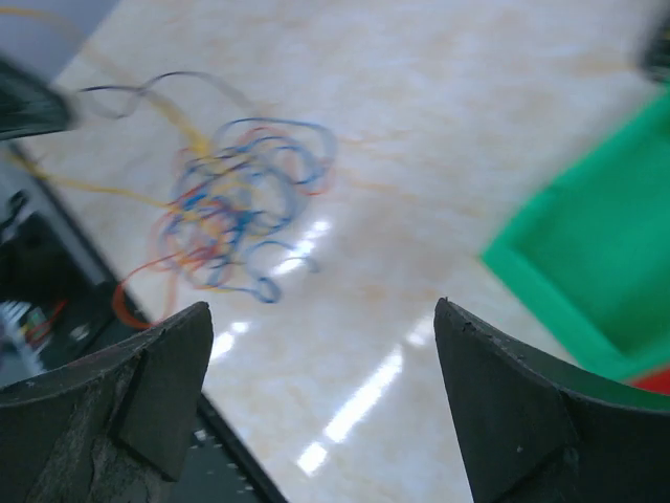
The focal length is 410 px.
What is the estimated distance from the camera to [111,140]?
19.91 inches

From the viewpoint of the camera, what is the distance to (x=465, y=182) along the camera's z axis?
13.95 inches

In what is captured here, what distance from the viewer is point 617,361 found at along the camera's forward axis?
251 mm

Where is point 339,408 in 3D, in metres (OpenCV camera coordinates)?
(0.004, 0.129, 0.347)

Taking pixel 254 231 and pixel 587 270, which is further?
pixel 254 231

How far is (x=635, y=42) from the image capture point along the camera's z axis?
33.5 cm

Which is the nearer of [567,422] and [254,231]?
[567,422]

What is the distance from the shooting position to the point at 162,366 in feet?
0.336

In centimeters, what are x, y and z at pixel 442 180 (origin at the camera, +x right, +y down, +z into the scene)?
(9.5, -6.5, 36.1)

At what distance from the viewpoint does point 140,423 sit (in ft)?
0.300

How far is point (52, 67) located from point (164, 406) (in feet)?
2.325

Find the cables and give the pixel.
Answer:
(236, 200)

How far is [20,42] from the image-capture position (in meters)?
0.566

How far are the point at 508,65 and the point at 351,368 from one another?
11.91 inches

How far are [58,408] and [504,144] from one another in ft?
1.196

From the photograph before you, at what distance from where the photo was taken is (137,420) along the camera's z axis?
90mm

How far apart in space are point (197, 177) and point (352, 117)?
181mm
